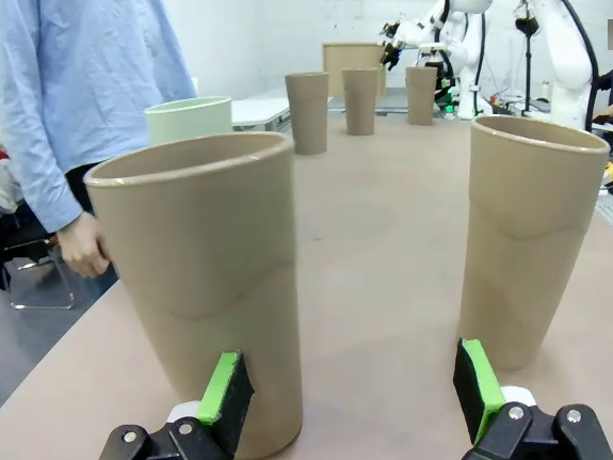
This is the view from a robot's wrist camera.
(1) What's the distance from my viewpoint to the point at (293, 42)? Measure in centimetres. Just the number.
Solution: 346
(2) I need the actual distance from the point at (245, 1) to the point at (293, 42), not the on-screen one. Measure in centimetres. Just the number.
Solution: 65
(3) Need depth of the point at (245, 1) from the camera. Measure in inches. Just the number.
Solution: 118
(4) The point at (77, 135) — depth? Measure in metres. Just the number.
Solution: 0.57
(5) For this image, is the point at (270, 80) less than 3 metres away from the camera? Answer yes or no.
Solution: No.
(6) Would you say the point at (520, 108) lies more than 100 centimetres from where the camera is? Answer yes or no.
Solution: Yes.
